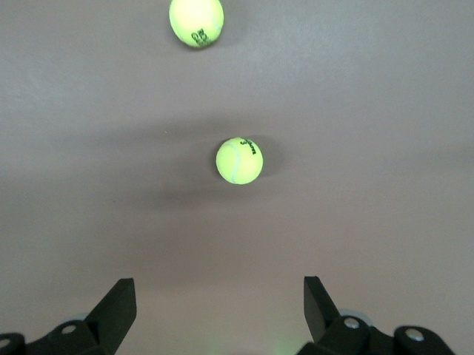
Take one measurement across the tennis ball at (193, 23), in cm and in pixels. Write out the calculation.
Physical size ~ 6.3 cm
Edge pixels: (170, 23), (222, 23)
Apparent size = 222 - 170 = 52 px
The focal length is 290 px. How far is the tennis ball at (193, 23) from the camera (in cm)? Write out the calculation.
Distance from the camera = focal length * physical size / apparent size = 290 * 6.3 / 52 = 35.1 cm
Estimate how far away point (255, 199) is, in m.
0.469
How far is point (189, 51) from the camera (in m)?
0.401
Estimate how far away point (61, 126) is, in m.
0.440
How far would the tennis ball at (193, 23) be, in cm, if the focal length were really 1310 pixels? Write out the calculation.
Distance from the camera = focal length * physical size / apparent size = 1310 * 6.3 / 52 = 158.7 cm
